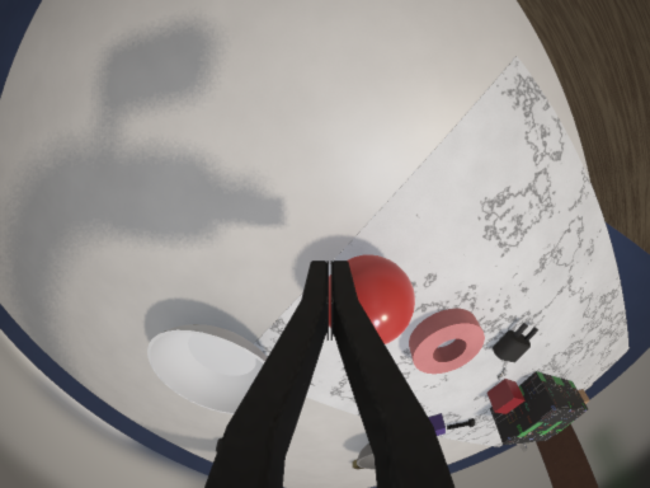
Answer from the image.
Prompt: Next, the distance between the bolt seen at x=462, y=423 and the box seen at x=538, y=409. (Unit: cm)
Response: 12.0

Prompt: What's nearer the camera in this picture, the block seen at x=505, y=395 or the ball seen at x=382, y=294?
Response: ball

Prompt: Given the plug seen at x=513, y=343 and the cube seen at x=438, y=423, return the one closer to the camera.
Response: plug

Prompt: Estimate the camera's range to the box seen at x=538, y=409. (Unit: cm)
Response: 24.6

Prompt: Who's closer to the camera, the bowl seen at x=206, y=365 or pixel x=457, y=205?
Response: pixel x=457, y=205

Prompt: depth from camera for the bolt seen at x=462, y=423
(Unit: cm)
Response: 32.7

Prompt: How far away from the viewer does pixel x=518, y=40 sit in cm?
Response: 12.0

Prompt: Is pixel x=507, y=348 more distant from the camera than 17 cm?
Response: yes

